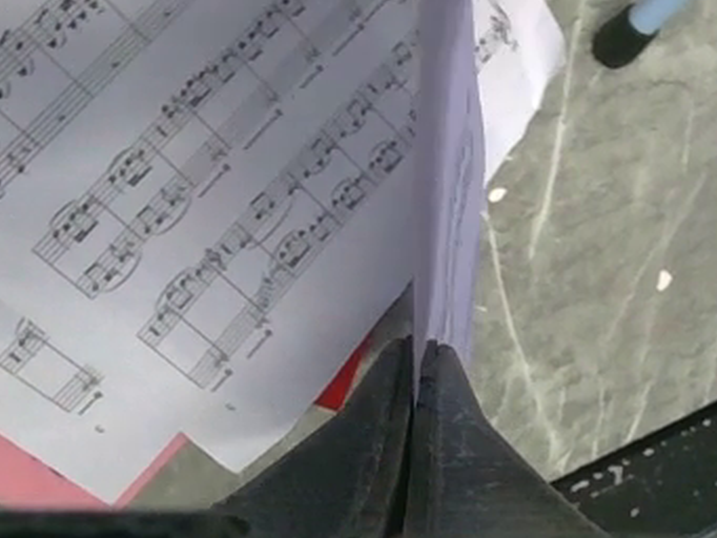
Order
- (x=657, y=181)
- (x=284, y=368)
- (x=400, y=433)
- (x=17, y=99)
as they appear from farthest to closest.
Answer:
(x=657, y=181) > (x=284, y=368) > (x=17, y=99) > (x=400, y=433)

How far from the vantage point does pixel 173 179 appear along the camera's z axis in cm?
29.5

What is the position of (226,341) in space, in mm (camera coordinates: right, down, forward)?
(-43, 24, 309)

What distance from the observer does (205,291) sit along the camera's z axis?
0.997 ft

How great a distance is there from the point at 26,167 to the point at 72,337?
0.053 meters

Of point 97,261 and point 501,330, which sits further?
point 501,330

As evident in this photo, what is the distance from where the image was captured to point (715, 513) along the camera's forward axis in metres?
0.456

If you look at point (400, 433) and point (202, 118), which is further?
point (202, 118)

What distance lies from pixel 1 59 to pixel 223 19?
67 mm

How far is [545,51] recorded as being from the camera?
1.157 ft

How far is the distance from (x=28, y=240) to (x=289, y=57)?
10.0 cm

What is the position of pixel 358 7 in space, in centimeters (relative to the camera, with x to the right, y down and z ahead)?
(0.1, -9.0, 31.4)

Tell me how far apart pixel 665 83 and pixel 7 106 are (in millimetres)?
270

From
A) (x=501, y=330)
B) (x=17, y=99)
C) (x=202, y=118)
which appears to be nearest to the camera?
(x=17, y=99)

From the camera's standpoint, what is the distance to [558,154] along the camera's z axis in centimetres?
37.2

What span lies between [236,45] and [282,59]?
0.053 feet

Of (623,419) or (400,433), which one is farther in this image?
(623,419)

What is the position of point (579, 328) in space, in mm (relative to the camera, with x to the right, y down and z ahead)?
(98, 26, 393)

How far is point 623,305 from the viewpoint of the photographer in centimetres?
40.4

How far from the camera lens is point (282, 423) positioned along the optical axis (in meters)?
0.323

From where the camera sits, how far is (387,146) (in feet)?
1.063

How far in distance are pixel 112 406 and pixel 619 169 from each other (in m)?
0.229

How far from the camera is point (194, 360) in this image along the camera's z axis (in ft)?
1.001
